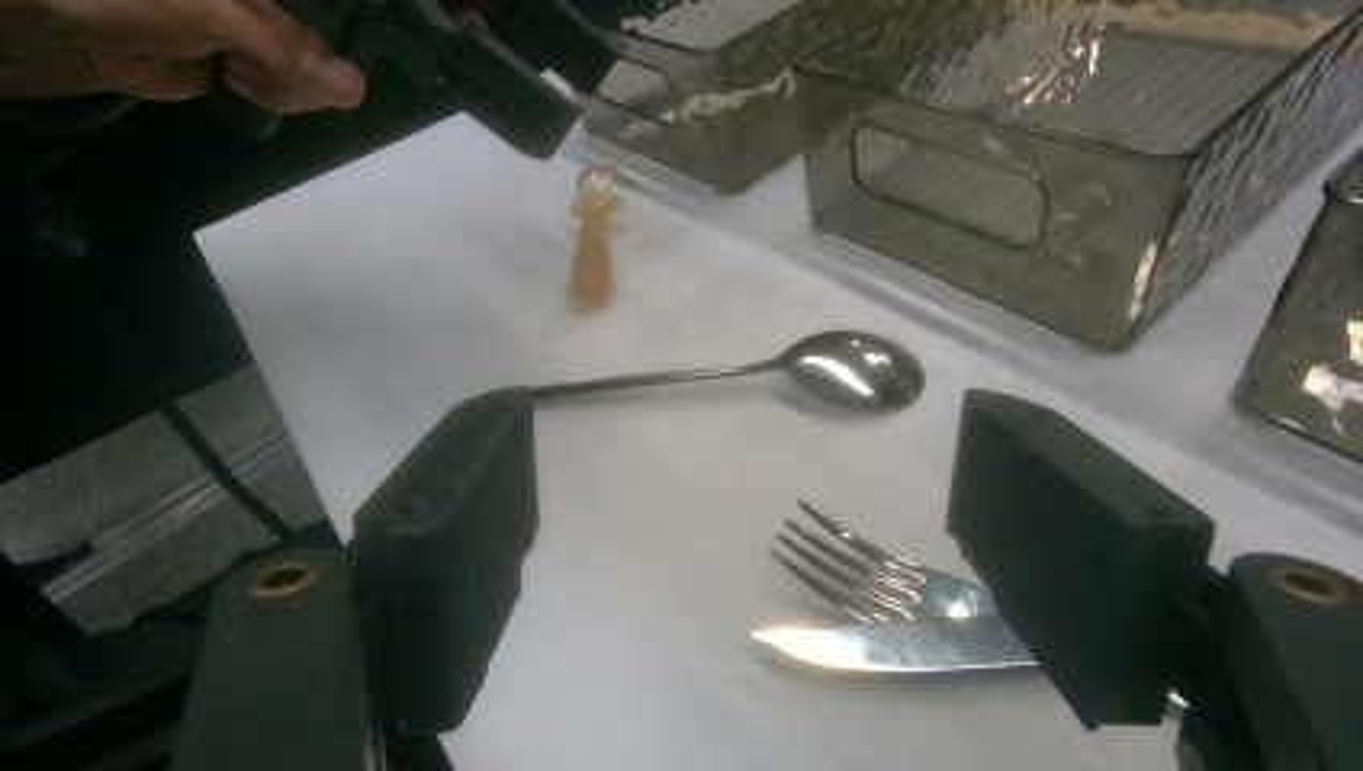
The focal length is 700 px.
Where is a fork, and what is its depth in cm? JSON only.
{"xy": [879, 586], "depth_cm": 20.2}
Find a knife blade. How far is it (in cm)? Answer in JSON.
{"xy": [920, 647], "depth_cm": 18.4}
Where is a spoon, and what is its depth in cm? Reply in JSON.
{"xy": [850, 364], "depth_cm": 25.8}
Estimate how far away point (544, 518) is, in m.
0.244
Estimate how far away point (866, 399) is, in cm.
25.1
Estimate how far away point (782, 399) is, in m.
0.262
